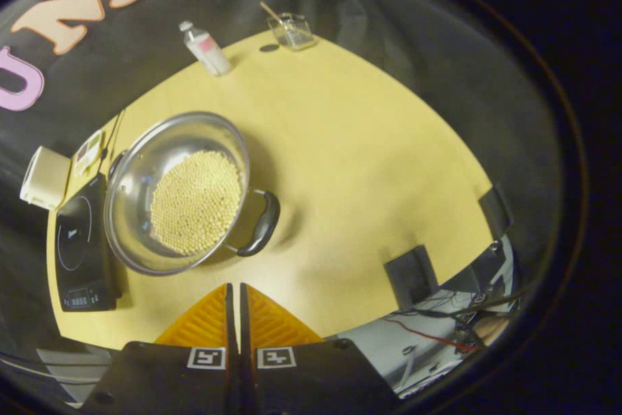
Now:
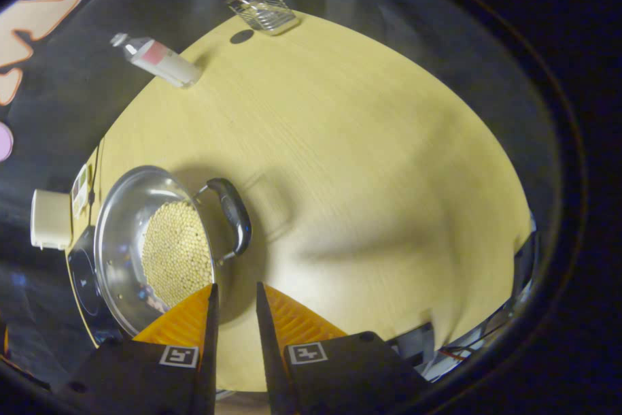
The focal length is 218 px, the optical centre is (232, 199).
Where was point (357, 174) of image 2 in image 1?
[343, 133]
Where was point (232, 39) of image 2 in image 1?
[261, 49]
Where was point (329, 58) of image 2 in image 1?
[331, 70]
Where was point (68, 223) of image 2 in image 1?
[64, 184]
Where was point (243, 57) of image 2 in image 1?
[268, 63]
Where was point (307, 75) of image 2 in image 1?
[314, 78]
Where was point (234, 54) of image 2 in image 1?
[261, 59]
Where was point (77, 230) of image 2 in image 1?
[73, 188]
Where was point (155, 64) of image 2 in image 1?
[204, 52]
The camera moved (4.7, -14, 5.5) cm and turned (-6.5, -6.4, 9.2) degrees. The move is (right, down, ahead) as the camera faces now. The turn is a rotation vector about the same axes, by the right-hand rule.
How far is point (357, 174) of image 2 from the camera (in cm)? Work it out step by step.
In image 1: (343, 133)
Lens distortion: too large to triangulate
Depth by eye ≈ 19.3 cm
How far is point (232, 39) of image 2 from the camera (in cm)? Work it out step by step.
In image 1: (261, 49)
Lens distortion: too large to triangulate
Depth by eye ≈ 33.9 cm
